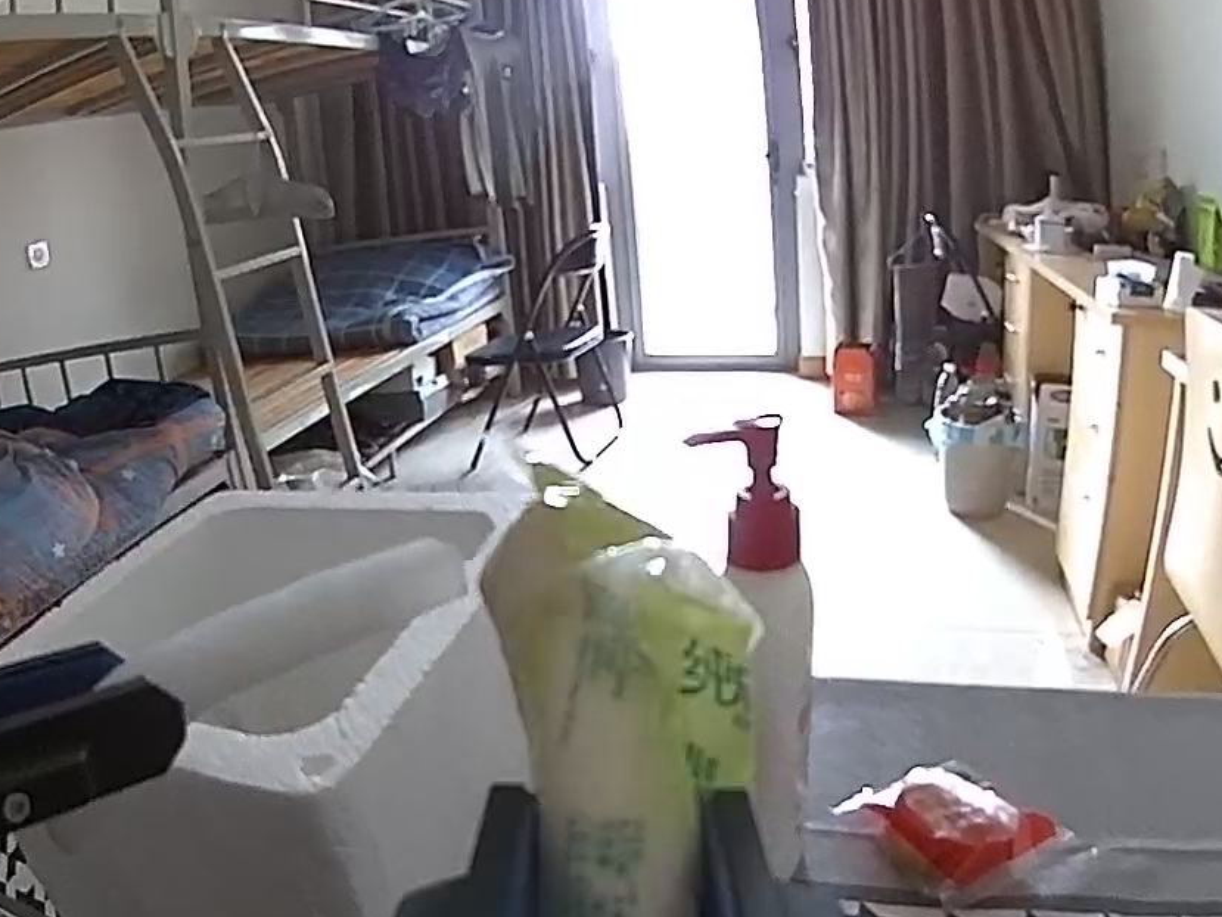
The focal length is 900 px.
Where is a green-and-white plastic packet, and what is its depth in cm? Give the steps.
Location: (627, 639)
Endpoints: (531, 758), (752, 767)
Span in pixels = sqrt((752 - 531)**2 + (767 - 758)**2) = 221 px
Actual span ~ 2.9 cm
Depth = focal length * actual span / span in pixels = 900 * 2.9 / 221 = 11.8 cm
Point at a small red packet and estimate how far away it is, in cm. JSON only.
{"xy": [938, 813], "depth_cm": 32.0}
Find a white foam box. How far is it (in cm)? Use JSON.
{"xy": [217, 885], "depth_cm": 20.2}
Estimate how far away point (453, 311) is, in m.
2.843
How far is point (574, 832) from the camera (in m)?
0.109
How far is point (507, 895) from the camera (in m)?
0.094
